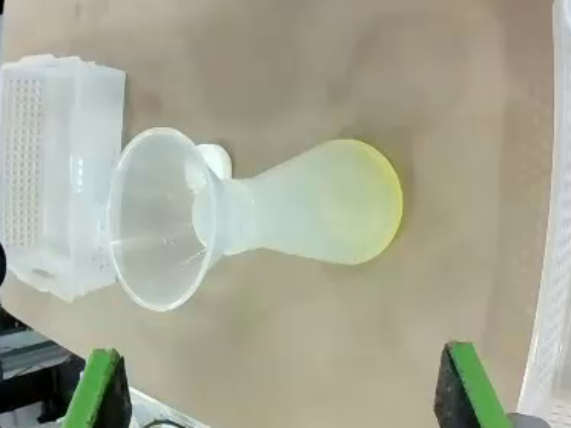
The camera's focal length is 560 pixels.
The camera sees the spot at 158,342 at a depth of 0.64 meters.
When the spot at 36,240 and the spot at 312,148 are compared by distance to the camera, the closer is the spot at 312,148.
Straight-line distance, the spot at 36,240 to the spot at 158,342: 0.27 meters.
